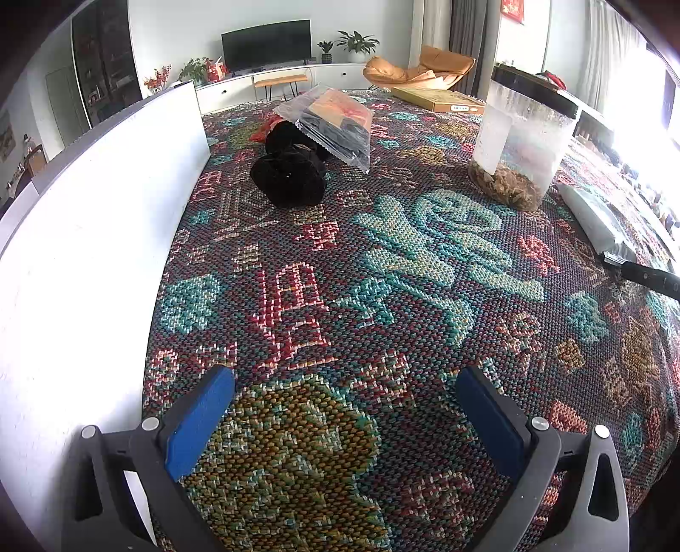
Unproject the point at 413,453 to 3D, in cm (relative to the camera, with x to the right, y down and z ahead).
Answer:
(2.9, 6.8, 9.1)

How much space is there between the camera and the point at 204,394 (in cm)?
7.7

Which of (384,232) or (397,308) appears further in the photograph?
(384,232)

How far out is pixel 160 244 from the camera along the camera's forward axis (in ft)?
0.473

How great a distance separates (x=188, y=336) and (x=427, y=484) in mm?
135

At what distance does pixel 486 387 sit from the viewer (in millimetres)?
83

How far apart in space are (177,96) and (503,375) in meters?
0.310

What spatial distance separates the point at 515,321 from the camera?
0.419ft

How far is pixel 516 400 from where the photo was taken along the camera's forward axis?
0.101 metres

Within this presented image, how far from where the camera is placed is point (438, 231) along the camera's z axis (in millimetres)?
169

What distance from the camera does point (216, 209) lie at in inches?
7.26

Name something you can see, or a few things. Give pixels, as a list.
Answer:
- white box wall (98, 204)

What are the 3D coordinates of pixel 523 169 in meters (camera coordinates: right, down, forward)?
(0.152, -0.103, 0.166)

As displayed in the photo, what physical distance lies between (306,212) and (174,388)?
0.457 ft

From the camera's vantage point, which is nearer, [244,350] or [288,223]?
[244,350]

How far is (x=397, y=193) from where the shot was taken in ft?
0.632

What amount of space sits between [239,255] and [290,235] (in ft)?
0.117

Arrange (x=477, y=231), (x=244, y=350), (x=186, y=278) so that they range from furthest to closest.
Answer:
(x=477, y=231), (x=186, y=278), (x=244, y=350)
